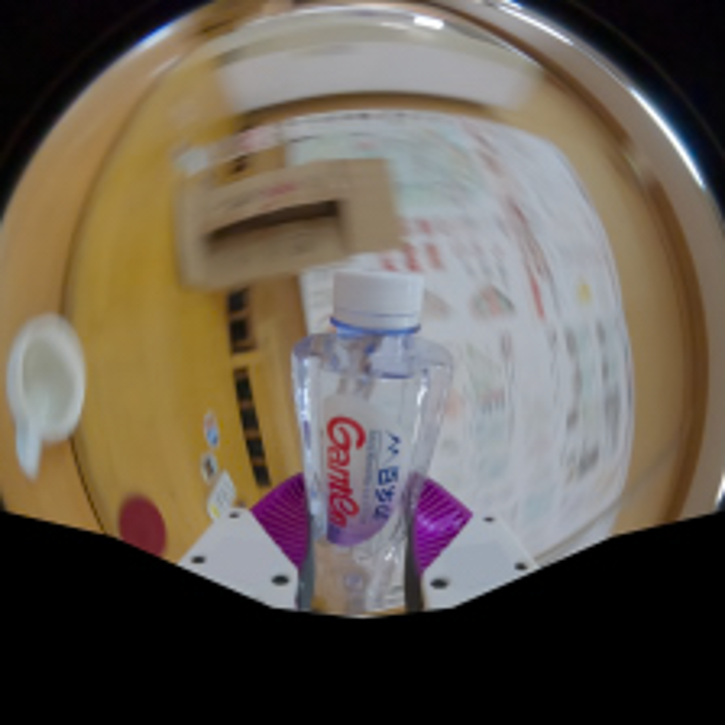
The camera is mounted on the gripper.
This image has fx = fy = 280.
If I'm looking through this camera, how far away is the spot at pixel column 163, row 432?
30.5 cm from the camera.

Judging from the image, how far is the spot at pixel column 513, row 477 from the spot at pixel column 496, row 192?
87.4 cm or so.

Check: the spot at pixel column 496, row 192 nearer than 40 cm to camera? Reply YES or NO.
NO.

